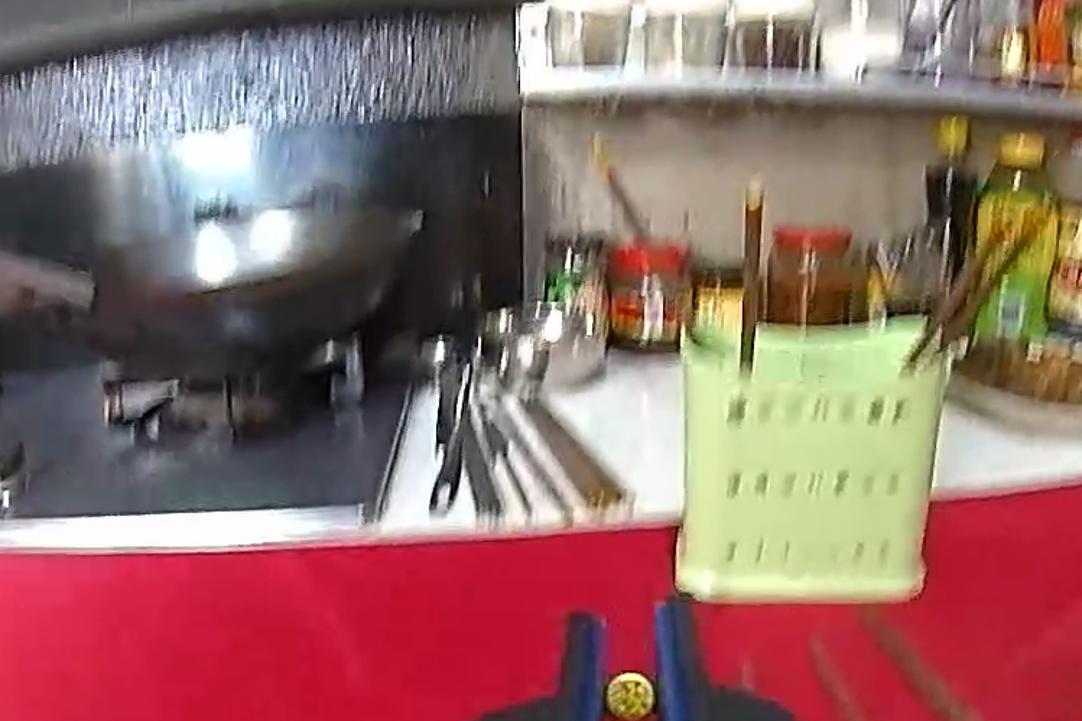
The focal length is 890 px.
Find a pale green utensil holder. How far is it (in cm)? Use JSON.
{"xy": [809, 455], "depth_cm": 45.5}
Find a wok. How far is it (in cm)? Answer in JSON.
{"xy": [263, 286], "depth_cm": 58.7}
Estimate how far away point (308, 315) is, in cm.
64.7
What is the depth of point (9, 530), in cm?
53.0
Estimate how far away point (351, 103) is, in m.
0.86
